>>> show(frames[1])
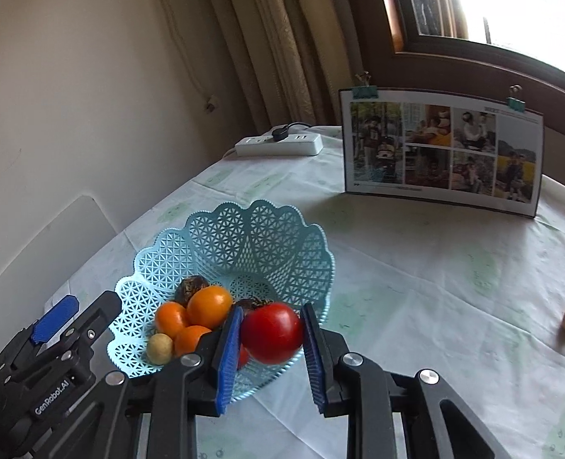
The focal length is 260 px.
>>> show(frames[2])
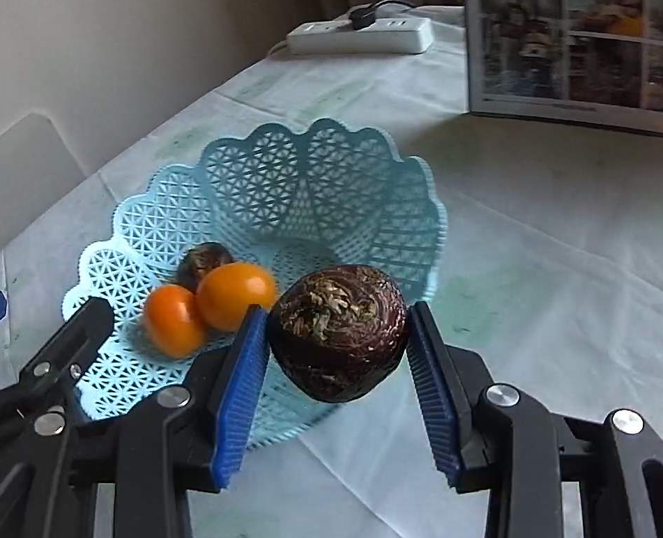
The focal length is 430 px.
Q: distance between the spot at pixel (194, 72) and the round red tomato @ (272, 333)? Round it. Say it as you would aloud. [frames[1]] Eighty-five centimetres
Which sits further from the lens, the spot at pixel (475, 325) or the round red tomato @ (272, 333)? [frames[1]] The spot at pixel (475, 325)
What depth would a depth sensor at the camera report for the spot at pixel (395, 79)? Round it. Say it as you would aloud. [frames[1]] Sixty-one centimetres
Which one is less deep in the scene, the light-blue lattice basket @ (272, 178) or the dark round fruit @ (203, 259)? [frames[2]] The dark round fruit
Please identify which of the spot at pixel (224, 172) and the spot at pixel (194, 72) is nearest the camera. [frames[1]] The spot at pixel (224, 172)
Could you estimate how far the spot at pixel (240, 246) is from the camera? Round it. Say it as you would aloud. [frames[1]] Twenty-eight centimetres
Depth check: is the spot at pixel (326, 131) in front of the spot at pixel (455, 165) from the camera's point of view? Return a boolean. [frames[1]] False
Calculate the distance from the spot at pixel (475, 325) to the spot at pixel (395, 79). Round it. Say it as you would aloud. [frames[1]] Seventy-one centimetres
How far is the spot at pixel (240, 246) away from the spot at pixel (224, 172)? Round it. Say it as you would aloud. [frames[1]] Twenty-six centimetres
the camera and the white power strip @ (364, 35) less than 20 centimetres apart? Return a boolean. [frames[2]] False
